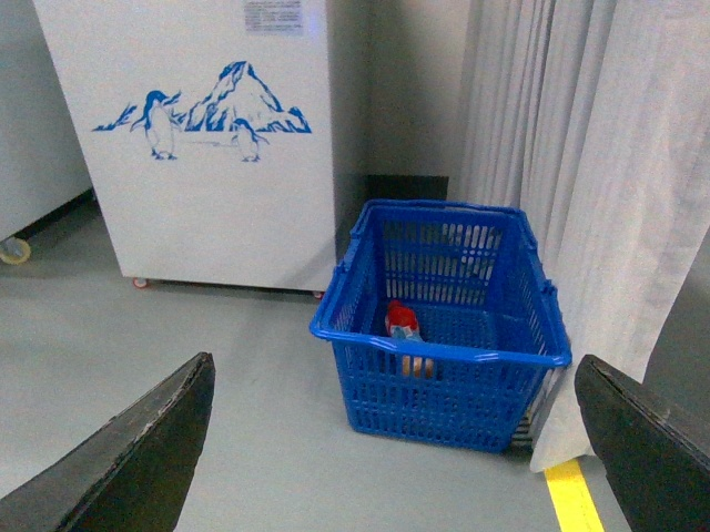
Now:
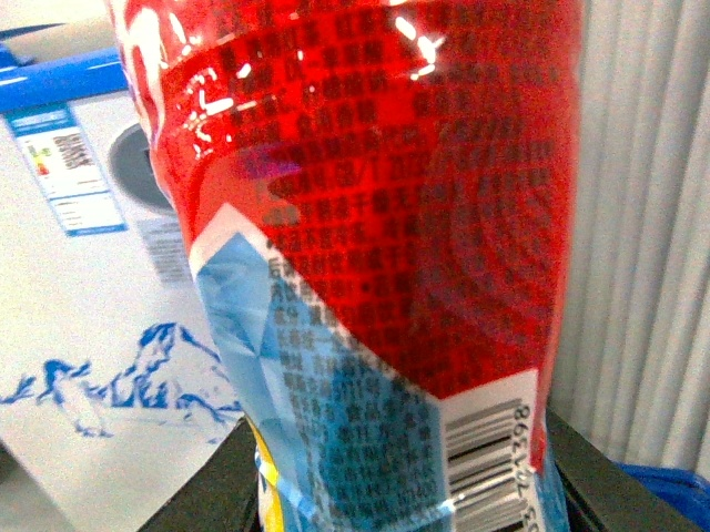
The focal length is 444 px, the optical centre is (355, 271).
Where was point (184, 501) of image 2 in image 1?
on the gripper
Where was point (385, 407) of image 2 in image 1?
out of view
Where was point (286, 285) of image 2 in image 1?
out of view
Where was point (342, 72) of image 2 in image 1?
out of view
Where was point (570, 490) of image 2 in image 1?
on the gripper
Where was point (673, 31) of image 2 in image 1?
out of view
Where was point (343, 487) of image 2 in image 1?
out of view
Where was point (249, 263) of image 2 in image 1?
out of view
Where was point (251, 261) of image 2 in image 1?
out of view
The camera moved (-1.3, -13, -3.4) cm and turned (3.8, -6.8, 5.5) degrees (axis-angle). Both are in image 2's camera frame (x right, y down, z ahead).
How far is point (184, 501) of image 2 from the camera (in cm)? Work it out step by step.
Match in image 1: it moves with the camera, so can't triangulate
Depth by eye ≈ 6.3 cm
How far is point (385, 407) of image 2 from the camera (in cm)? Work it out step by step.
Match in image 1: out of view, so can't triangulate
Depth by eye ≈ 6.3 cm
